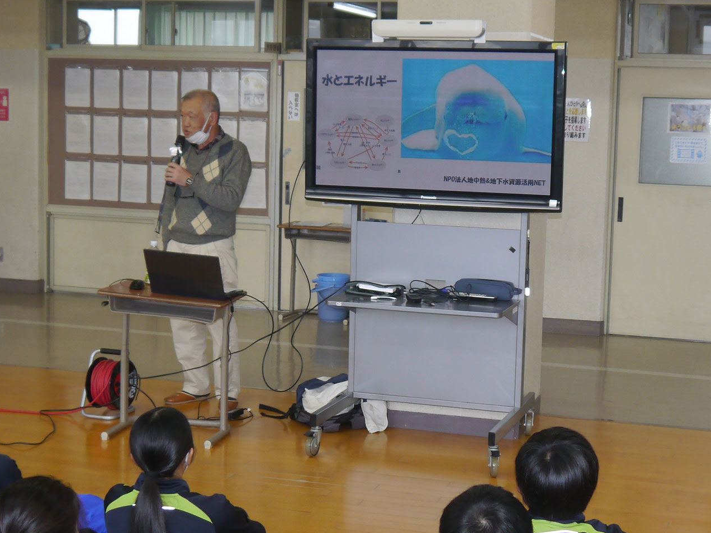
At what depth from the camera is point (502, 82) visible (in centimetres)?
439

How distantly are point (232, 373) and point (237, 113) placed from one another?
10.5 ft

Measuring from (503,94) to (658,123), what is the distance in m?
2.92

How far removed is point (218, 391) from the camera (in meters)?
4.78

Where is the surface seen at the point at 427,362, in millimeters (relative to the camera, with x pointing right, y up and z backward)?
(356, -470, -4752)

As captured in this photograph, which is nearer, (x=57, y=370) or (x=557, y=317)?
(x=57, y=370)

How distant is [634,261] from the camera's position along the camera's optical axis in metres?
7.03

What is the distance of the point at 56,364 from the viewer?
5.98m

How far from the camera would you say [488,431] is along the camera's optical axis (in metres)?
4.69

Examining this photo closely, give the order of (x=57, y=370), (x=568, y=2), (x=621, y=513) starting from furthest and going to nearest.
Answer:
(x=568, y=2)
(x=57, y=370)
(x=621, y=513)

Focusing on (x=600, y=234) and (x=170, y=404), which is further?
(x=600, y=234)

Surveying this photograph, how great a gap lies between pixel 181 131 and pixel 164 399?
3.39m

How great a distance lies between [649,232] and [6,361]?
14.6 ft

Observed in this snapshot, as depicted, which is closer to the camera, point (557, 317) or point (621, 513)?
point (621, 513)

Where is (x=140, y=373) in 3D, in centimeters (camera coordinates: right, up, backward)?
(-126, -63, -580)

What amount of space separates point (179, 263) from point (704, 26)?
4.34 meters

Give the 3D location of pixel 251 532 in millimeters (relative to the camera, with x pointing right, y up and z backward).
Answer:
(-264, -681, -2519)

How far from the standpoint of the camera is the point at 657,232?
696 centimetres

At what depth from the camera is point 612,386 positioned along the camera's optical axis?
565 cm

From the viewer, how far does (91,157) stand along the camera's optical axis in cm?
816

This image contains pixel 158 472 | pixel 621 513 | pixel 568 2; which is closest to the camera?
pixel 158 472

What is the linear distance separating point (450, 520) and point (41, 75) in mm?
7137

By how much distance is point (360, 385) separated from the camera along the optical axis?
15.9 ft
